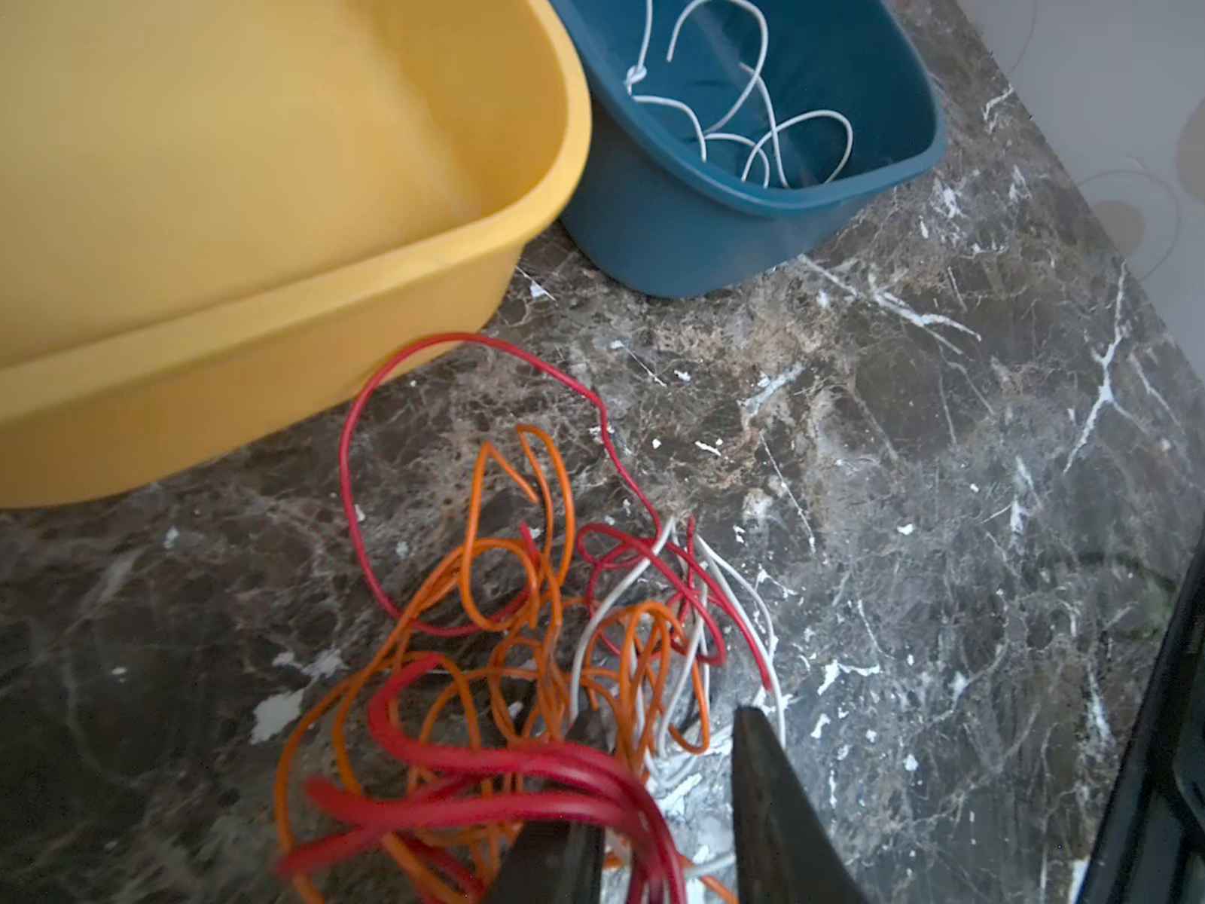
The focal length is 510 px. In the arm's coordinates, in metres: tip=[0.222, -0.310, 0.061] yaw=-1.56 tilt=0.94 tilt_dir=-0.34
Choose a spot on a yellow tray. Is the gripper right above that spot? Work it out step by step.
Yellow tray: at (254, 190)
Spot straight below the gripper: (578, 723)
Gap right in the picture ≈ -0.103 m
Gap up in the picture ≈ 0.128 m
Picture right, in the arm's axes = (cos(yaw), sin(yaw)) = (cos(-1.56), sin(-1.56)) = (0.011, -1.000)
Picture up, in the arm's axes = (-sin(yaw), cos(yaw)) = (1.000, 0.011)
Move = gap right * picture right + gap up * picture up = -0.103 * (0.011, -1.000) + 0.128 * (1.000, 0.011) = (0.127, 0.104) m
New position = tip + move = (0.222, -0.310) + (0.127, 0.104) = (0.349, -0.206) m
Length of the move = sqrt(0.127^2 + 0.104^2) = 0.164 m
Lined up (within 0.02 m)? 0.164 >= 0.02, so no
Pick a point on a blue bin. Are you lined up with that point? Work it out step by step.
Blue bin: at (681, 230)
Spot straight below the gripper: (578, 723)
Gap right in the picture ≈ 0.008 m
Gap up in the picture ≈ 0.125 m
Picture right, in the arm's axes = (cos(yaw), sin(yaw)) = (cos(-1.56), sin(-1.56)) = (0.011, -1.000)
Picture up, in the arm's axes = (-sin(yaw), cos(yaw)) = (1.000, 0.011)
Move = gap right * picture right + gap up * picture up = 0.008 * (0.011, -1.000) + 0.125 * (1.000, 0.011) = (0.125, -0.007) m
New position = tip + move = (0.222, -0.310) + (0.125, -0.007) = (0.347, -0.317) m
Length of the move = sqrt(0.125^2 + (-0.007)^2) = 0.125 m
Lined up (within 0.02 m)? 0.125 >= 0.02, so no
